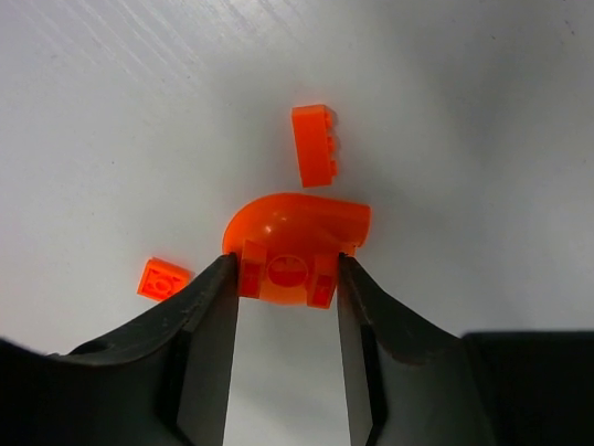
Say which is more distant from the camera: point [237, 10] or point [134, 287].

point [134, 287]

So how far away from us is point [38, 200] in this picture?

~15.2 centimeters

Determine the distance from point [237, 10] to point [548, 50].

~8.7 centimeters

Depth reading at point [257, 85]?

~12.7 centimeters

Point [321, 321] and point [215, 64]: which of them is farther from the lens?

point [321, 321]

I'd like to know the distance between point [134, 287] and point [257, 85].

~9.4 centimeters

How far away does point [548, 50] sit from the point where this was shot?

~11.7 centimeters

